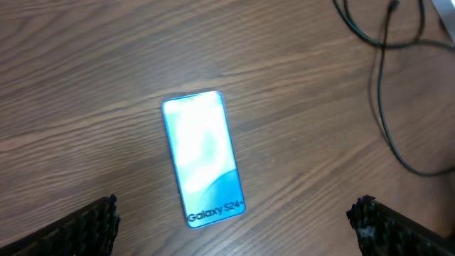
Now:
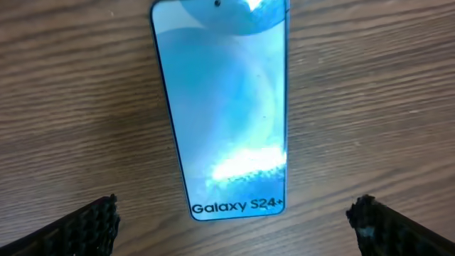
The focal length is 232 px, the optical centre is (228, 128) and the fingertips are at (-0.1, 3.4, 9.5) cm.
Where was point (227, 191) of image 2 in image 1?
[208, 200]
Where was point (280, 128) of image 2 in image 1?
[231, 155]
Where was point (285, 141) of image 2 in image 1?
[234, 161]
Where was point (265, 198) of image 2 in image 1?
[232, 201]
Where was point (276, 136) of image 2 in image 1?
[230, 159]
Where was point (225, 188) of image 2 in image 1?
[206, 198]
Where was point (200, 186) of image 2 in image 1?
[192, 199]
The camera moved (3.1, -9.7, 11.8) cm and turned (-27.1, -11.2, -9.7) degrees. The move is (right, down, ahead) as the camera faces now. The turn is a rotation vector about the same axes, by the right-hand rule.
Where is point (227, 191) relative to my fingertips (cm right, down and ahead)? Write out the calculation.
Match in image 1: (208, 200)
Lens distortion: small
Corrected for the turn = (208, 200) rotated by (27.1, 11.2, 9.7) degrees = (252, 87)
Disparity in y = 87 - 191 = -104 px
Pixels from centre = 87 - 128 = -41 px
Depth = (focal length * move down - pixels from centre * move ahead) / disparity = (232 * (-9.7) - (-41) * 11.8) / (-104) = (-2250.4 - (-483.8)) / (-104) = -1766.6 / (-104) = 17.0 cm
Right of the camera = (x - centre x) * depth / focal length = (227 - 228) * 17.0 / 232 = -0.1 cm
Down from the camera = (y - centre y) * depth / focal length = (191 - 128) * 17.0 / 232 = 4.6 cm
Offset = (right, down, depth) - fingertips = (-0.1, 4.6, 17.0) - (-0.1, 3.4, 9.5) = (0.0, 1.2, 7.5) cm
Would closing now pinch that exact spot? no
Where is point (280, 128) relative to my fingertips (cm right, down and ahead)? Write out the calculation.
Match in image 1: (231, 155)
Lens distortion: small
Corrected for the turn = (231, 155) rotated by (27.1, 11.2, 9.7) degrees = (284, 45)
Disparity in y = 45 - 128 = -83 px
Pixels from centre = 45 - 128 = -83 px
Depth = (focal length * move down - pixels from centre * move ahead) / disparity = (232 * (-9.7) - (-83) * 11.8) / (-83) = (-2250.4 - (-979.4)) / (-83) = -1271 / (-83) = 15.3 cm
Right of the camera = (x - centre x) * depth / focal length = (280 - 228) * 15.3 / 232 = 3.4 cm
Down from the camera = (y - centre y) * depth / focal length = (128 - 128) * 15.3 / 232 = 0.0 cm
Offset = (right, down, depth) - fingertips = (3.4, 0.0, 15.3) - (-0.1, 3.4, 9.5) = (3.5, -3.4, 5.8) cm
Would closing now pinch that exact spot? no
